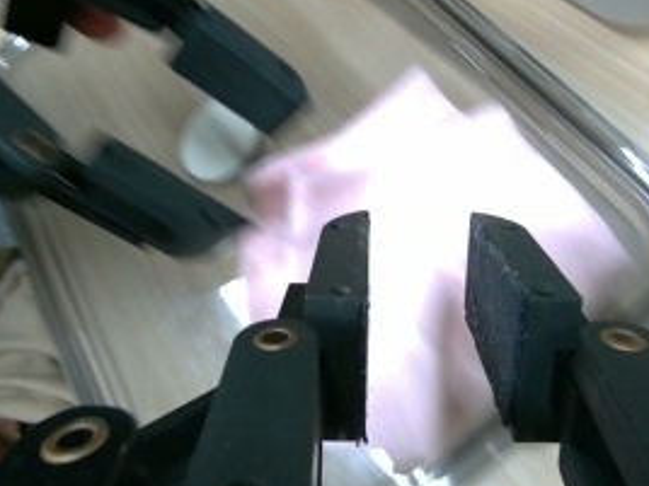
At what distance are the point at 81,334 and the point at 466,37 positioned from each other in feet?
0.628

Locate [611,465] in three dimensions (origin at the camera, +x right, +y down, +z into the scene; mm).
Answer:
(33, 26, 59)

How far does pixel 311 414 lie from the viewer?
5.6cm

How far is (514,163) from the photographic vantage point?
15.6 cm

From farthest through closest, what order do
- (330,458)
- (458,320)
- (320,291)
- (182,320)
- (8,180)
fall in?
(182,320) > (330,458) > (458,320) > (8,180) > (320,291)

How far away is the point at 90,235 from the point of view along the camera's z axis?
0.237m

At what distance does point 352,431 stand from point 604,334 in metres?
0.038

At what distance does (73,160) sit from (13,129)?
1.2 cm

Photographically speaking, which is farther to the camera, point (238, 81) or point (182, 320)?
point (182, 320)

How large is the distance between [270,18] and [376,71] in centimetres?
6.1

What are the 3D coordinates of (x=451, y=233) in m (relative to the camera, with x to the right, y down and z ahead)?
(0.038, -0.003, 0.155)

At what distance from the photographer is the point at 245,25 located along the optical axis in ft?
0.754

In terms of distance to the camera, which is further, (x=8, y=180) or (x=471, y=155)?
(x=471, y=155)

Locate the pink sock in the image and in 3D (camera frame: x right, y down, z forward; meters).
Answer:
(432, 165), at (0.034, -0.025, 0.164)

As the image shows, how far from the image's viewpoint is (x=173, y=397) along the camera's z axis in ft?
0.655

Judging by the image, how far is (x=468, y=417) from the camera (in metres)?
0.152

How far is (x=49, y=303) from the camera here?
9.34 inches

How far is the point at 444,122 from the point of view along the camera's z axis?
0.557 feet
